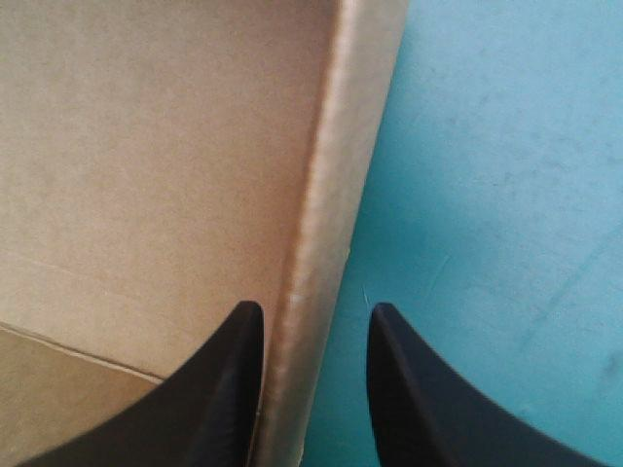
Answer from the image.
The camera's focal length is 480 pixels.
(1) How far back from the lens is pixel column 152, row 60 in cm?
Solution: Approximately 19.9 cm.
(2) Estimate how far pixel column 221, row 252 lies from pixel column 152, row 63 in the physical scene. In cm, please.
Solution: My estimate is 8.3 cm.
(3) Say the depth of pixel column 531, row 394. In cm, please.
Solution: Roughly 19.3 cm.
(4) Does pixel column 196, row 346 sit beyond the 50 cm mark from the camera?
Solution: No.
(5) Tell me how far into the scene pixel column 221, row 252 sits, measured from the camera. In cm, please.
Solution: It's roughly 20.6 cm from the lens.
